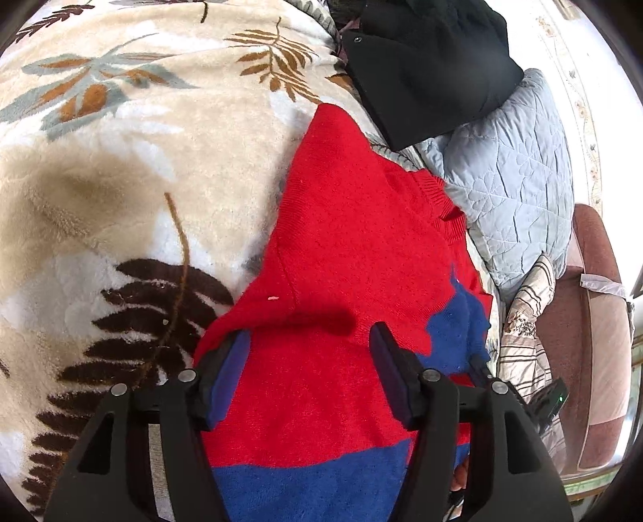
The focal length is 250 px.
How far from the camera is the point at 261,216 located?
144 mm

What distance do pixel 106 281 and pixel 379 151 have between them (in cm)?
28.4

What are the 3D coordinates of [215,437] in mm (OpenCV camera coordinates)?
(-44, 81, 88)

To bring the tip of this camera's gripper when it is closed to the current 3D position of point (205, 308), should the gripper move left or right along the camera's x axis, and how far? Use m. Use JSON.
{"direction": "left", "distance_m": 0.049}

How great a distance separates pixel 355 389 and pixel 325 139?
0.168m

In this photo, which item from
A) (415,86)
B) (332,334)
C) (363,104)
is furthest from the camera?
(363,104)

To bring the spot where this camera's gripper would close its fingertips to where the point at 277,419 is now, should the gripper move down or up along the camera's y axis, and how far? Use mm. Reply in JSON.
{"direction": "down", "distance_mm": 46}

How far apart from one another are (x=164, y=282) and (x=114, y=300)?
2.6cm

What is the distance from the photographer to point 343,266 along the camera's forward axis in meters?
0.142

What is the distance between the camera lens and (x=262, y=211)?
0.145 m

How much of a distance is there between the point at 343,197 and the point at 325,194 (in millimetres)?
13

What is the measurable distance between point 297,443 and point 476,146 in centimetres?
42.9

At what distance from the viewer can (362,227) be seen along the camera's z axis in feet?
0.515

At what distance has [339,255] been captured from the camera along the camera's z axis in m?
0.142

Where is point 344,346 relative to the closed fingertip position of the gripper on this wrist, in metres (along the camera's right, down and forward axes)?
(0.022, 0.016, 0.014)

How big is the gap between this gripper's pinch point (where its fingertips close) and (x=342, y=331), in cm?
2.3

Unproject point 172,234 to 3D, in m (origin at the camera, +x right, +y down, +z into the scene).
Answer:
(-0.066, -0.014, 0.106)

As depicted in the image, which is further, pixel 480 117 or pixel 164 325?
pixel 480 117

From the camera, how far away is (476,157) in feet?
0.968

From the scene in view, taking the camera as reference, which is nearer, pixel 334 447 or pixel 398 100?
pixel 334 447

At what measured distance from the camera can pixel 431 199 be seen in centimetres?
24.4

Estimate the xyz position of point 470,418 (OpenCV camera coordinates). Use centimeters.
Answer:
(5.7, 5.5, 6.1)

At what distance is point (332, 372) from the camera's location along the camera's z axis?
136 millimetres

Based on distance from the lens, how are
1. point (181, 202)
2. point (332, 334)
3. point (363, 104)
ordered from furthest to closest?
point (363, 104)
point (332, 334)
point (181, 202)

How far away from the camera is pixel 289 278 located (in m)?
0.118

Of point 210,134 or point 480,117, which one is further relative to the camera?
point 480,117

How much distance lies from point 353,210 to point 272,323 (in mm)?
86
